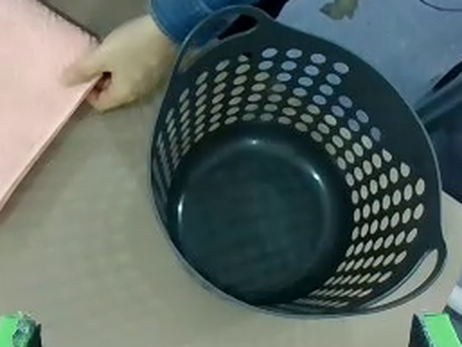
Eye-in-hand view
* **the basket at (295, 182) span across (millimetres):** 262
